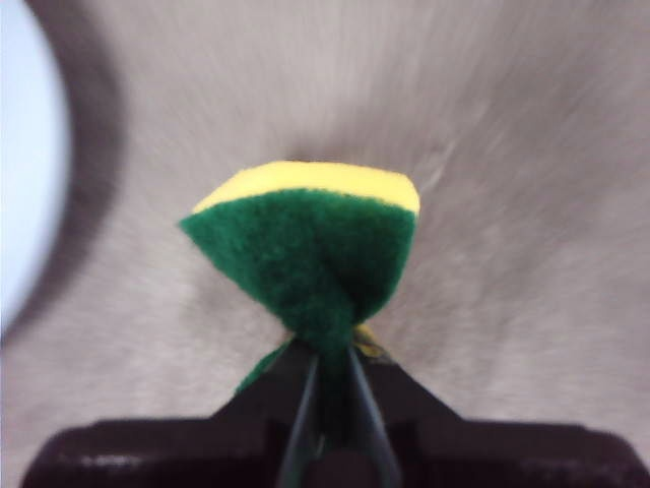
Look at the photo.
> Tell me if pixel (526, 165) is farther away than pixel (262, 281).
Yes.
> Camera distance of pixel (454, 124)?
The depth is 192 mm.
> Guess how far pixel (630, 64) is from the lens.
It's about 198 mm away.
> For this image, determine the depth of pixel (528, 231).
About 192 mm.
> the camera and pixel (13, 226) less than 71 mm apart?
No.
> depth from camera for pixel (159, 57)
Depth: 186 mm.
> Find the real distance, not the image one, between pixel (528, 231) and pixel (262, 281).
Roughly 124 mm in a straight line.
